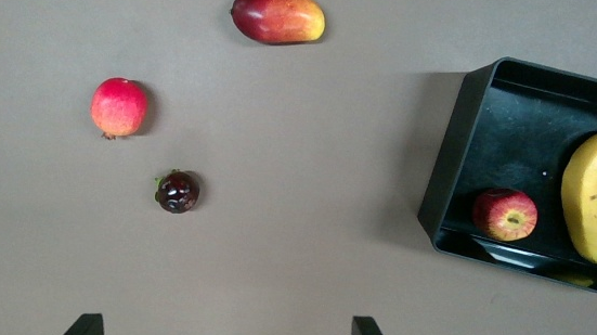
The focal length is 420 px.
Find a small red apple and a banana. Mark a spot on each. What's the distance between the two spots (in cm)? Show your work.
Small red apple: at (504, 213), depth ~ 54.1 cm
Banana: at (579, 182), depth ~ 55.2 cm
Offset in the image plane ~ 11.3 cm
Depth offset = 55.2 - 54.1 = 1.1 cm
Straight-line distance = sqrt(offset in the image plane**2 + depth offset**2) = sqrt(11.3**2 + 1.1**2) = 11.4 cm
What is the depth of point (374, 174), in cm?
61.2
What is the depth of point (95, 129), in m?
0.633
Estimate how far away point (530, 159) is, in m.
0.589
